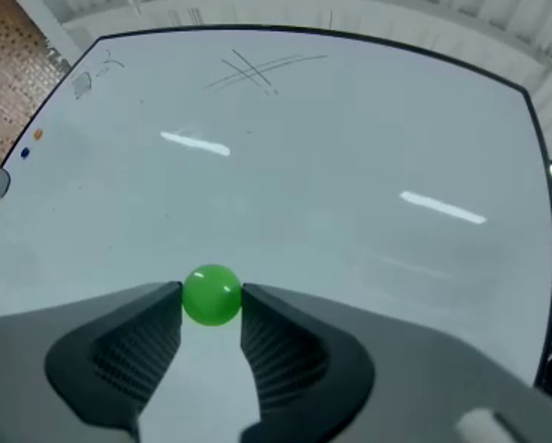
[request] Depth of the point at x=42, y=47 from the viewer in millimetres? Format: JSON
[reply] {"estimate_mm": 986}
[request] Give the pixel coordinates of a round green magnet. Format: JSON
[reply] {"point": [213, 295]}
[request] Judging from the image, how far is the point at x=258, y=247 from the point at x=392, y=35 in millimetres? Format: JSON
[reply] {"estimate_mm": 1903}
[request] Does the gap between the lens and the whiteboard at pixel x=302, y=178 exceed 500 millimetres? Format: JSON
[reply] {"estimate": false}
